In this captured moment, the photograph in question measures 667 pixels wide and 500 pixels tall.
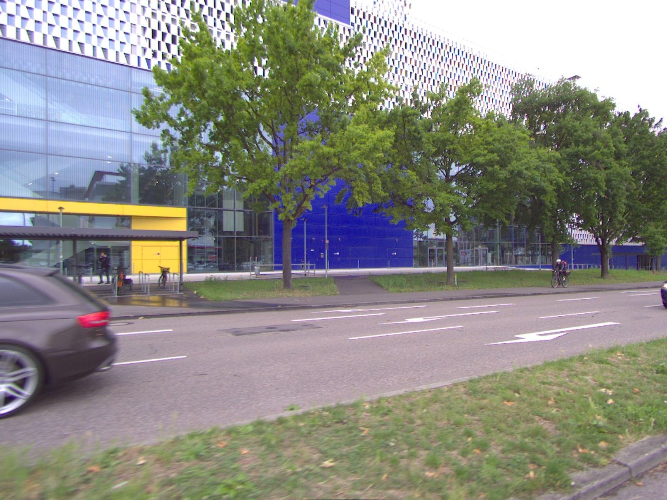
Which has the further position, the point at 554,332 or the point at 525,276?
the point at 525,276

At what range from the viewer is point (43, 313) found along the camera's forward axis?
4.03 meters

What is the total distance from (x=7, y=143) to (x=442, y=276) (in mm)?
30483

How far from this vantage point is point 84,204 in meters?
29.9

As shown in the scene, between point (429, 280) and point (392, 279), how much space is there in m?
5.63

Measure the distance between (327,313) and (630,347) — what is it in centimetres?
774

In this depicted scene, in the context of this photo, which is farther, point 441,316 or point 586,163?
point 586,163

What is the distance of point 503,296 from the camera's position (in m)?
18.3

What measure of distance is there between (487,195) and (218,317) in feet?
59.6

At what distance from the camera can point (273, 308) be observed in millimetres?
13656

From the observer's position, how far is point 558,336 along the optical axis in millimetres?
7393

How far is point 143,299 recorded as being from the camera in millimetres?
4609

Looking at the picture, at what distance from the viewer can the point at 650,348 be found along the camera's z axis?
18.7 feet

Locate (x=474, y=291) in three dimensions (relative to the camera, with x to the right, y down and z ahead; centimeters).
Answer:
(709, 201, 2031)

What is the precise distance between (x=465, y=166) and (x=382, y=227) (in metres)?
19.1

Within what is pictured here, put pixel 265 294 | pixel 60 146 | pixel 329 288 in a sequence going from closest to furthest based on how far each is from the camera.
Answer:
pixel 265 294 < pixel 329 288 < pixel 60 146

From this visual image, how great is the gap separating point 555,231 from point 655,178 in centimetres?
1064

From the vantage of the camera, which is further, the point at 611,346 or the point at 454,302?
the point at 454,302

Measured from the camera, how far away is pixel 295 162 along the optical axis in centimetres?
1705

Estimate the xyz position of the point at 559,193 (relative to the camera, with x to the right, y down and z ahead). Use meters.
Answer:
(16.09, -3.83, 28.66)

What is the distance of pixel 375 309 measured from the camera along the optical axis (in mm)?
13004

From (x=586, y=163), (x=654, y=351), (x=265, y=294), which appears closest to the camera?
(x=654, y=351)

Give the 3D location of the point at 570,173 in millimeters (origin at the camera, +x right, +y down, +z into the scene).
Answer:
(16557, -5169, 28127)
